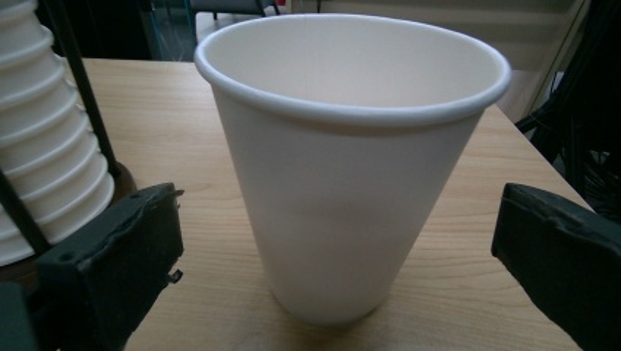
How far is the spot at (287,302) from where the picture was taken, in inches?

About 5 inches

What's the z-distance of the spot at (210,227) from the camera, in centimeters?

About 18 centimeters

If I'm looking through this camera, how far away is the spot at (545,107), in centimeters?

About 121 centimeters

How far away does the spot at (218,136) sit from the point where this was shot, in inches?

About 10 inches

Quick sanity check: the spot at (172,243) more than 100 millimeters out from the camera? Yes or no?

No

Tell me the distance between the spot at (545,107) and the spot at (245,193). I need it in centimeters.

About 146 centimeters

